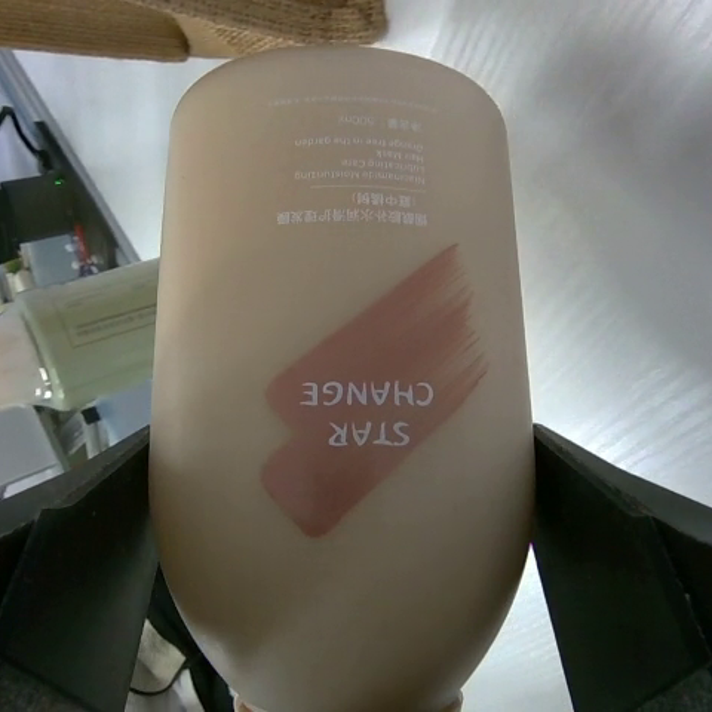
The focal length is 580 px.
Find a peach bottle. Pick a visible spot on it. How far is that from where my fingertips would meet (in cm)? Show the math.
Where the fingertips would meet: pixel (346, 438), depth: about 14.9 cm
Peach bottle: pixel (347, 371), depth: about 10.6 cm
Forward = object depth - fingertip depth = 10.6 - 14.9 = -4.3 cm
Right of the fingertips: about 0.1 cm
Down from the fingertips: about -1.8 cm
Distance = sqrt(forward^2 + right^2 + down^2) = sqrt((-4.3)^2 + 0.1^2 + (-1.8)^2) = 4.7 cm
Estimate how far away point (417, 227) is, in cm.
11.3
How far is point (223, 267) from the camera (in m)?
0.113
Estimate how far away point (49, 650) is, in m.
0.088
